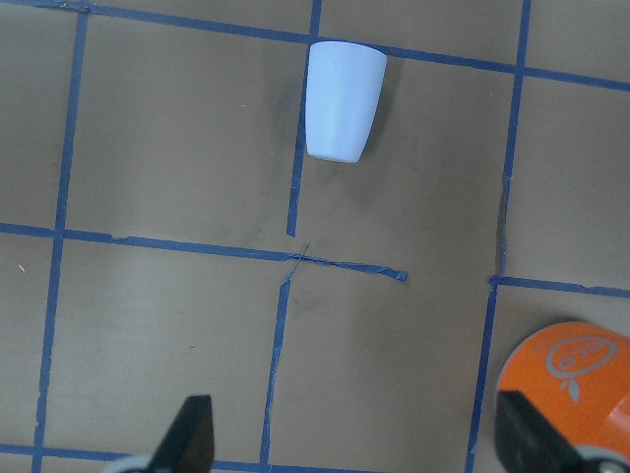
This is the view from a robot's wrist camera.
(1) gripper pushed 50 centimetres where it points... still short of the cup at x=346, y=71? Return a boolean.
Solution: false
